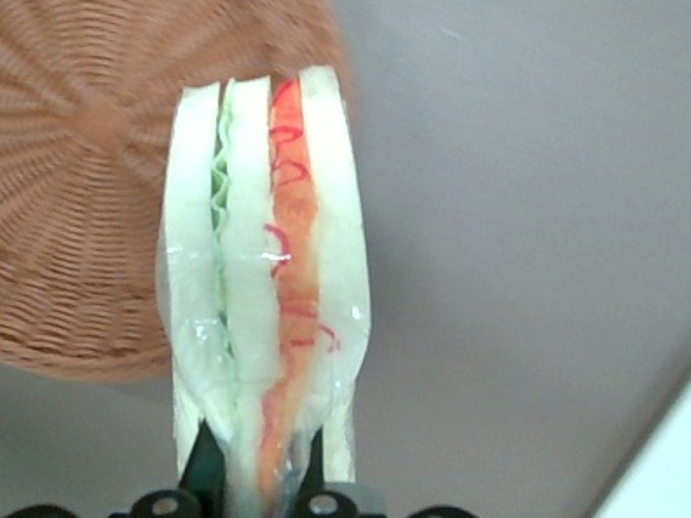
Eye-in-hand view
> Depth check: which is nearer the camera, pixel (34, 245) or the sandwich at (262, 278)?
the sandwich at (262, 278)
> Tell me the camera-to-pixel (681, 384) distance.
17.5 in
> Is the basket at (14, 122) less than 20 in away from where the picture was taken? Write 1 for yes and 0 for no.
1
